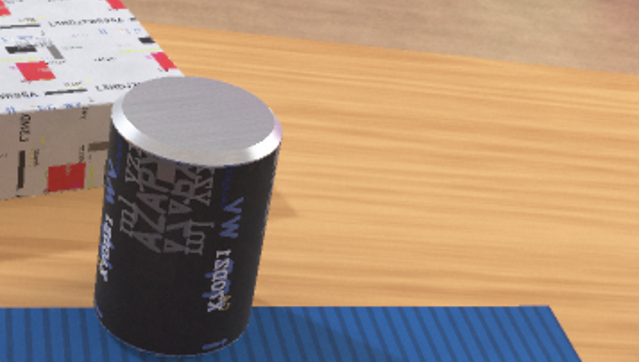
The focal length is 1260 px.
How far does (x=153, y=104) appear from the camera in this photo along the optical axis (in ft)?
1.787

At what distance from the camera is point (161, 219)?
532mm

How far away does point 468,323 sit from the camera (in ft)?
2.087

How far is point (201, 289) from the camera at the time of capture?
1.811ft

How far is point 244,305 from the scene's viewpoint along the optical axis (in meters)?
0.578

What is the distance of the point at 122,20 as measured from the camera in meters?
0.744
